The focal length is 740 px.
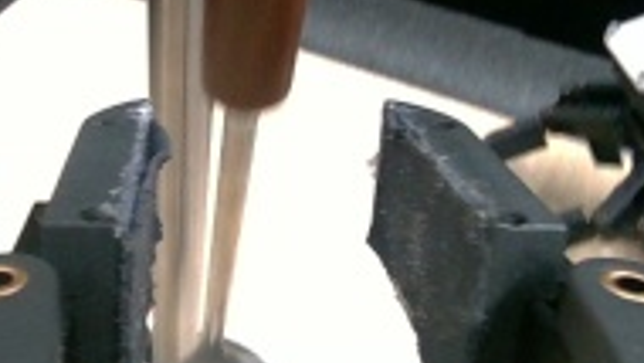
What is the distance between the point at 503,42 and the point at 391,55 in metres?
0.253

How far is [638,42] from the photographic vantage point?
1.413ft

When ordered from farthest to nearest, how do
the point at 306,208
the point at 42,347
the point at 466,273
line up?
the point at 306,208 → the point at 466,273 → the point at 42,347

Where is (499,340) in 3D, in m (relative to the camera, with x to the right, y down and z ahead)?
(0.018, 0.016, 0.082)

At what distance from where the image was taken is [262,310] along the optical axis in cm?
44.1

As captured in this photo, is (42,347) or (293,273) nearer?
(42,347)

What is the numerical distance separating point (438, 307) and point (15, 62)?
20.82 inches

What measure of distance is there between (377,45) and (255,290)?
114.8 cm

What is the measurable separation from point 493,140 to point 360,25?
3.629 ft

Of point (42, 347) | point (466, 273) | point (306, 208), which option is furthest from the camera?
point (306, 208)

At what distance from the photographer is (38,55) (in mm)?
552

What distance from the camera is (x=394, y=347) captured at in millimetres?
444

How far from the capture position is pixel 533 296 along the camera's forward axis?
0.081 meters

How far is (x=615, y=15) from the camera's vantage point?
149.3 cm

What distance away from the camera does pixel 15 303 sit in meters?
0.062

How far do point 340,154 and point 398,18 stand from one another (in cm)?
112.4

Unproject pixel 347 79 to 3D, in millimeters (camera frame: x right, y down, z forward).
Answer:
(18, -82, 596)

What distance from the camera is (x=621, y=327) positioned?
0.222 feet

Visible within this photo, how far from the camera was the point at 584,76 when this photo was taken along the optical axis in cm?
156.6

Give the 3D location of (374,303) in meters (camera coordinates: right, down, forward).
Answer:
(0.029, 0.072, 0.461)

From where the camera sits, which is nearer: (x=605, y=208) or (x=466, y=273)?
(x=466, y=273)

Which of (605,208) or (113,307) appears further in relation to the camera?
(605,208)

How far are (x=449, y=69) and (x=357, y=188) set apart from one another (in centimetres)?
104.5
